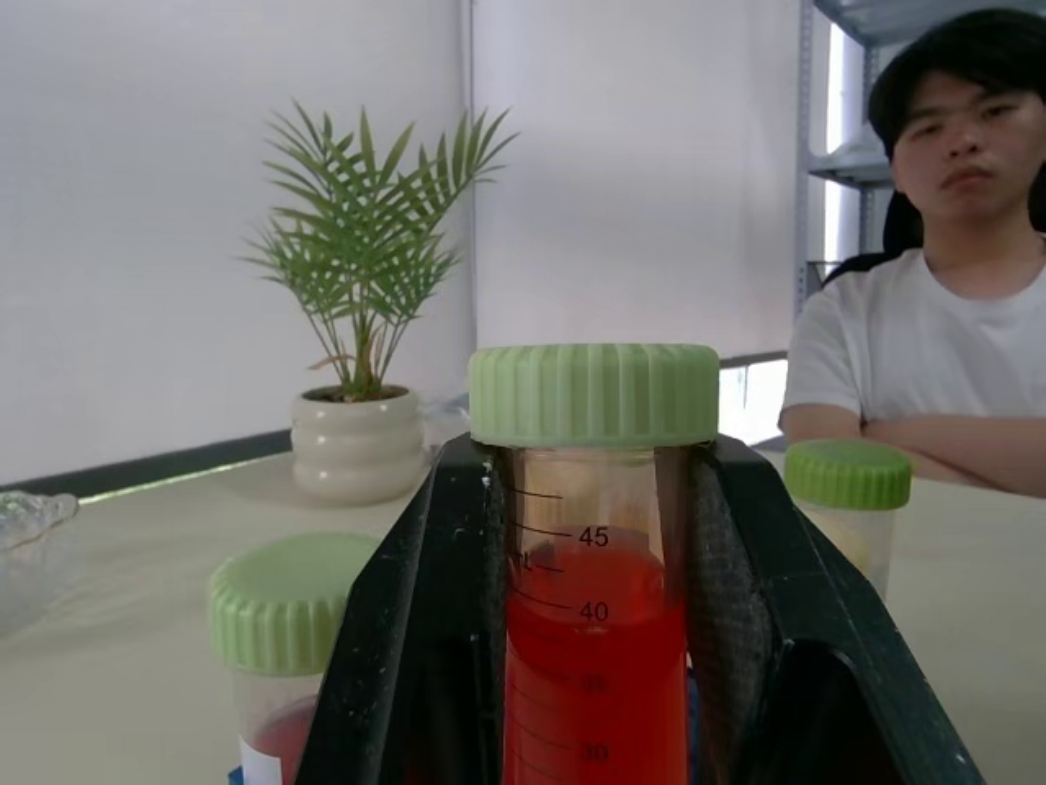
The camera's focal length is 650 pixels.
If the arm picks up objects in order from the left of the image to the right, which does it grab first, the potted palm or the green cap located at column 572, row 393?
Answer: The potted palm
If depth is the z coordinate along the optical axis, pointing away from the lens, is the depth of the potted palm lower than that of the green cap located at column 572, row 393?
Answer: No
Which way in the image should the green cap located at column 572, row 393 be dragged so it ends up nearer the potted palm, left or right?
Answer: Left
With image rows numbered from the top starting at zero, is the row number of the green cap located at column 572, row 393 larger than that of the potted palm?
Answer: Yes
Considering only the potted palm and the green cap located at column 572, row 393, is the green cap located at column 572, row 393 in the background or the foreground?
Answer: The foreground
